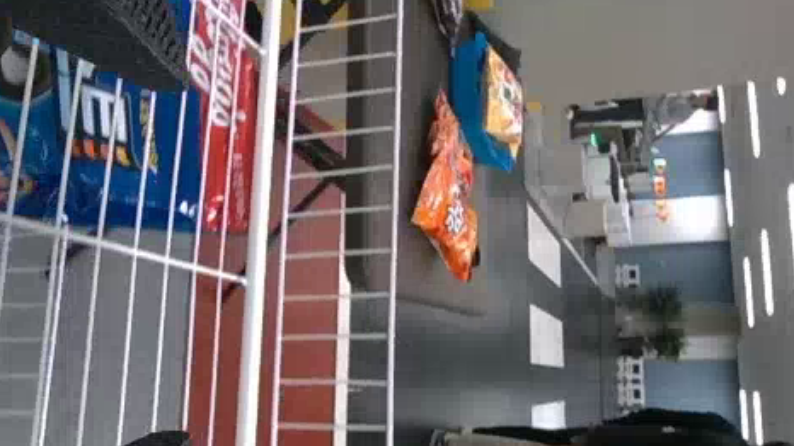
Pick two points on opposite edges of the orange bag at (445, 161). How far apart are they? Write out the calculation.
Physical size ~ 33.8 cm
Edge pixels: (445, 96), (445, 263)
Apparent size = 263 - 96 = 167 px
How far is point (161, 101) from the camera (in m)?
0.411
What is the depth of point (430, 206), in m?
1.194
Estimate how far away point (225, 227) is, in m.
0.438
